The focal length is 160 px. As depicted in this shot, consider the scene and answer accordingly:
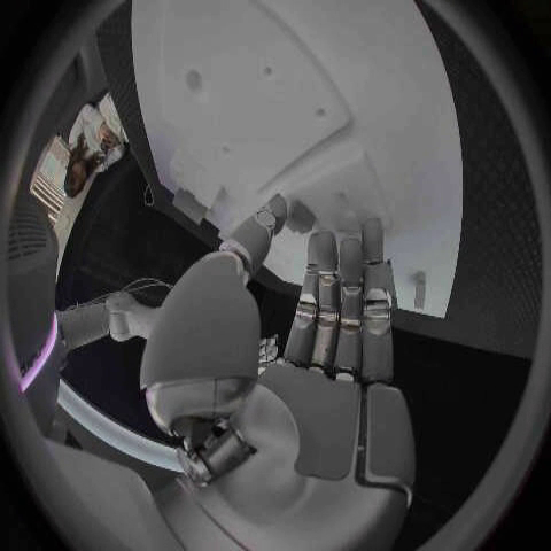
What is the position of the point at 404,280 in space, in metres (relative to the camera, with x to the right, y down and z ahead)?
(0.144, 0.005, 0.140)

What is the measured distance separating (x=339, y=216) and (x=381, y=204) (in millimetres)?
36

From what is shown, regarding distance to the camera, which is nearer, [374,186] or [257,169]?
[374,186]

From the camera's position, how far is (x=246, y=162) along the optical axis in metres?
0.114

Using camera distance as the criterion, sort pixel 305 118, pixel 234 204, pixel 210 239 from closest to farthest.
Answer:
pixel 305 118 → pixel 234 204 → pixel 210 239

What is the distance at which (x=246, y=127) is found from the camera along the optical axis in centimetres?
8.5

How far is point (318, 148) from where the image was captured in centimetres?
8.3

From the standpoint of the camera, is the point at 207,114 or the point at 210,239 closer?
the point at 207,114

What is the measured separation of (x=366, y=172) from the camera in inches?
2.93

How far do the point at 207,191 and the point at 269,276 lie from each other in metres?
0.378

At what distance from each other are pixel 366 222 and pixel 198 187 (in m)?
0.179

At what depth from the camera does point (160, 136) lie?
12.6 cm

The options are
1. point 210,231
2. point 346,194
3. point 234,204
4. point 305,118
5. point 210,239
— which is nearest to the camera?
point 305,118

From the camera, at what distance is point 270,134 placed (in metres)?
0.083

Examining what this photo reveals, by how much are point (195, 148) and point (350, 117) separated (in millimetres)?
141

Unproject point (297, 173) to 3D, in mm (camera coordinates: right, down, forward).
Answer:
(16, -63, 110)

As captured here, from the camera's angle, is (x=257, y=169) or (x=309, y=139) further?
(x=257, y=169)

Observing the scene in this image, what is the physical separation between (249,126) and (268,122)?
0.015 metres

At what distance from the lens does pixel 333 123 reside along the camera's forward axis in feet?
0.198

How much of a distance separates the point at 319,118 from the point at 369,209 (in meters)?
0.060

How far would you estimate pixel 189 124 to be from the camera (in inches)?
3.82

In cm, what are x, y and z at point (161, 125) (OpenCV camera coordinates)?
(-12.7, -13.1, 11.0)

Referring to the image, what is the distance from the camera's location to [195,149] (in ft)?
0.412
